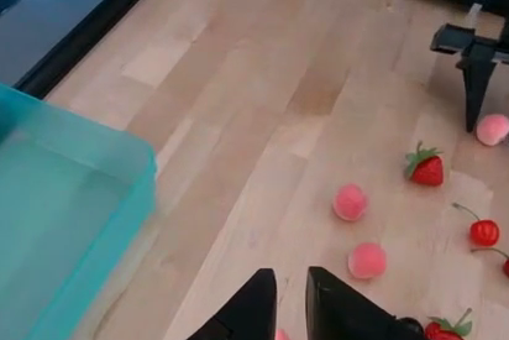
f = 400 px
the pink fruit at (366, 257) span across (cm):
3.1
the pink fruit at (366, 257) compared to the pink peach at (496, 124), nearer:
pink fruit
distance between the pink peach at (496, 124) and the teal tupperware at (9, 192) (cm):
49.4
